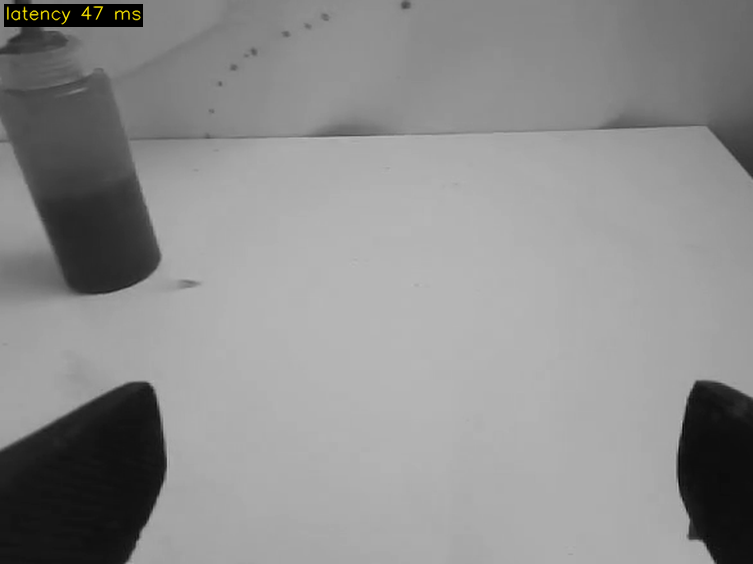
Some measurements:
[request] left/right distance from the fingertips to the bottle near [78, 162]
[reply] Left by 215 millimeters.
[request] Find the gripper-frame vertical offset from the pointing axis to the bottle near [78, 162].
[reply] Up by 1 millimeter.
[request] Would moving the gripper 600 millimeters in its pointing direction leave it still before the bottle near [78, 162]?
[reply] No.
